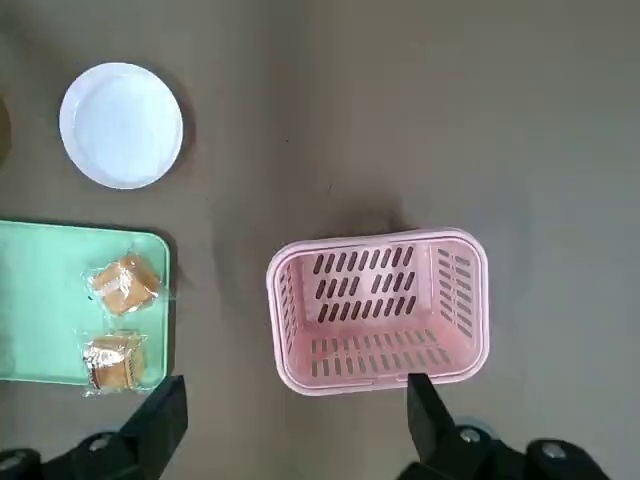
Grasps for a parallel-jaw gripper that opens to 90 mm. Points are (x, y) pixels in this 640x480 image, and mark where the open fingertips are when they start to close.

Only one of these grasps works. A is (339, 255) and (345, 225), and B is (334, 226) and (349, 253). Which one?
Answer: B

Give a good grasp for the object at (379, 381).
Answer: [[372, 225], [373, 251]]

